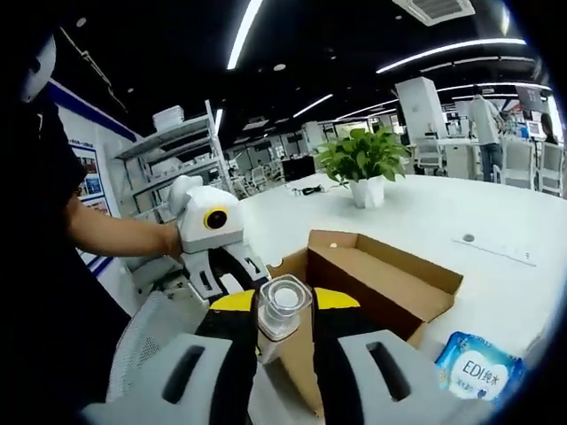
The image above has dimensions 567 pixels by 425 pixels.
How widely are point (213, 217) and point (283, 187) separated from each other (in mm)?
1589

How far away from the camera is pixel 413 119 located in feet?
13.243

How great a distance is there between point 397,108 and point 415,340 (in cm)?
650.6

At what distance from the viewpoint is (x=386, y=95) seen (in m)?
4.683

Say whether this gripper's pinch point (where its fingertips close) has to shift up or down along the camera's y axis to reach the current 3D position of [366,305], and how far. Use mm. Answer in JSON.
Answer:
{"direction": "down", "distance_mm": 92}

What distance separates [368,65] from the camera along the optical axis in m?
2.890

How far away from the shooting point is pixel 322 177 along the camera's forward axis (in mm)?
1661

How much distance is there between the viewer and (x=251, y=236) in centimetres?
79.2

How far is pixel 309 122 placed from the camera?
20.592 feet

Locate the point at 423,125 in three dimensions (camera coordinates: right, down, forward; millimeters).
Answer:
(3958, -2389, 3797)

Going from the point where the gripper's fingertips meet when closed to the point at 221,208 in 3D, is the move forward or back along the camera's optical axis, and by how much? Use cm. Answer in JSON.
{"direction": "forward", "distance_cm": 5.6}

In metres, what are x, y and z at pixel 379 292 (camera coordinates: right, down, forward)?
(0.130, 0.114, 0.213)

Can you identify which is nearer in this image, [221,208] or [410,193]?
[221,208]

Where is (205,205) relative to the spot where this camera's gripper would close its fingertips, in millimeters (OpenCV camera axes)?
(-89, -59, 48)

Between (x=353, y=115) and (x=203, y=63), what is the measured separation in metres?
5.500

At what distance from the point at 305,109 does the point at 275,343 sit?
249.86 inches

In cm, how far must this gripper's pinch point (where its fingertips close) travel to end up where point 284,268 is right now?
26.1

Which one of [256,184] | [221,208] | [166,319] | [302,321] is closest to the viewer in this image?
[221,208]

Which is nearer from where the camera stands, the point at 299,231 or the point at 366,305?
the point at 366,305

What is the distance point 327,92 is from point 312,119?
67.10 inches

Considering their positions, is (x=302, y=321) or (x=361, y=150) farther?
(x=361, y=150)

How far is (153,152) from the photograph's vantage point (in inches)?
121.48

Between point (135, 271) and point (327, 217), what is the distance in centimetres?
208.2

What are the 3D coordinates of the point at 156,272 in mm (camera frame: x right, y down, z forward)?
(-1239, 610, 1428)

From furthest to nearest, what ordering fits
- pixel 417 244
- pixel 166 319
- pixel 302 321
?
1. pixel 417 244
2. pixel 302 321
3. pixel 166 319

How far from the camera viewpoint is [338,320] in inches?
2.75

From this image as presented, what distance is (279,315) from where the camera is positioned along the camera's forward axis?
0.324 ft
